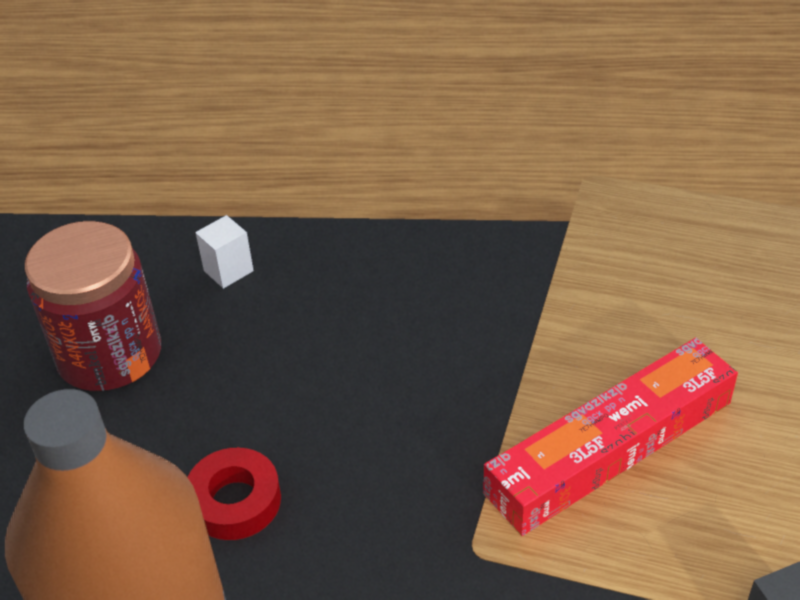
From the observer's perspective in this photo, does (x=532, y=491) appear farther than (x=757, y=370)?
No

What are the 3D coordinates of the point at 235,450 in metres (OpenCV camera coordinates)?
(-0.116, 0.106, 0.835)

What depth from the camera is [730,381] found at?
846 millimetres

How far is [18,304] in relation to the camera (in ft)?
3.195

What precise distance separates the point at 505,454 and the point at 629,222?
11.78 inches

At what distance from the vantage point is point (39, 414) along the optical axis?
0.485 m

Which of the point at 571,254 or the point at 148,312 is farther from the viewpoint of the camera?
the point at 571,254

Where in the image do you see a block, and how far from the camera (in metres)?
(224, 251), 0.955 metres

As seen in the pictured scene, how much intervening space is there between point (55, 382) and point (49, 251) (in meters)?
0.114

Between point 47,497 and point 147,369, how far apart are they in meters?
0.416

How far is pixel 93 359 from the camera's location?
0.872 meters

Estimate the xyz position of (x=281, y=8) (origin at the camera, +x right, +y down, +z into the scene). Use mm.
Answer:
(-280, -688, 2802)

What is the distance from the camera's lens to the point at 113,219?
3.425 feet

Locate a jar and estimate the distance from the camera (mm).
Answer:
(93, 305), 840 mm

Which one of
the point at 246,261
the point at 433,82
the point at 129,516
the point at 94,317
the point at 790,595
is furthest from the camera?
the point at 433,82

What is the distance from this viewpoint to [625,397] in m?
0.832

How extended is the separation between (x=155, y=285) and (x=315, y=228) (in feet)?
0.476

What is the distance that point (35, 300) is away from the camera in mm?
848

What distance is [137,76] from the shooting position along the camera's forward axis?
2628 mm
